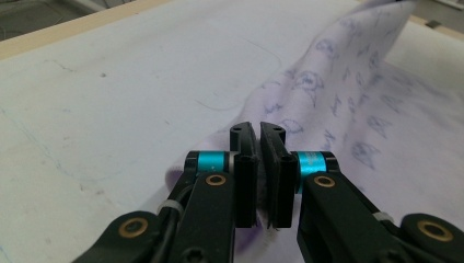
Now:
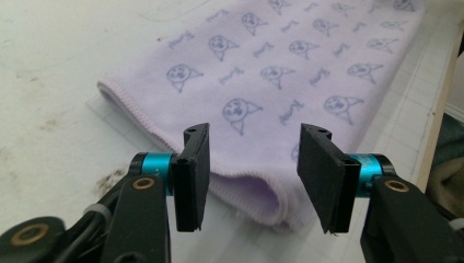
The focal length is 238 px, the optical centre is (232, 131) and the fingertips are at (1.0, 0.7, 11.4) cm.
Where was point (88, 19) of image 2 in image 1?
[146, 107]
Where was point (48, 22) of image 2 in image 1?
[107, 111]
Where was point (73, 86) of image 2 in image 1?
[142, 201]
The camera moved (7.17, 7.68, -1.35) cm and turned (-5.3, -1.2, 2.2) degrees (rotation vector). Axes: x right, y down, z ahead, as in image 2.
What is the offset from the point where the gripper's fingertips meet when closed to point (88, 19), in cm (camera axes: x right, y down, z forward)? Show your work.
Same point in image 1: (146, 107)
Lens distortion: small
With the camera's turn undone = (146, 107) rotated by (5.3, 1.2, -2.2) degrees = (149, 88)
Parallax in y = 88 - 19 = 69 px
Pixels from centre = 88 - 131 = -43 px
Depth = (focal length * move down - pixels from centre * move ahead) / parallax = (238 * 7.68 - (-43) * (-1.35)) / 69 = (1827.84 - 58.05) / 69 = 1769.79 / 69 = 25.6 cm
Right of the camera ~ -15.6 cm
Down from the camera ~ -12.3 cm
Offset = (right, down, depth) - fingertips = (-15.6, -12.3, 25.6) - (1.0, 0.7, 11.4) = (-16.6, -13.0, 14.2) cm
Between the fingers? no
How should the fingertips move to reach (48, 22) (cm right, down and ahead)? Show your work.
Same point in image 1: (107, 111)
Lens distortion: small
With the camera's turn undone = (107, 111) rotated by (5.3, 1.2, -2.2) degrees = (111, 94)
Parallax in y = 94 - 22 = 72 px
Pixels from centre = 94 - 131 = -37 px
Depth = (focal length * move down - pixels from centre * move ahead) / parallax = (238 * 7.68 - (-37) * (-1.35)) / 72 = (1827.84 - 49.95) / 72 = 1777.89 / 72 = 24.7 cm
Right of the camera = (x - centre x) * depth / focal length = (48 - 232) * 24.7 / 238 = -19.1 cm
Down from the camera = (y - centre y) * depth / focal length = (22 - 131) * 24.7 / 238 = -11.3 cm
Offset = (right, down, depth) - fingertips = (-19.1, -11.3, 24.7) - (1.0, 0.7, 11.4) = (-20.1, -12.0, 13.3) cm
Between the fingers? no
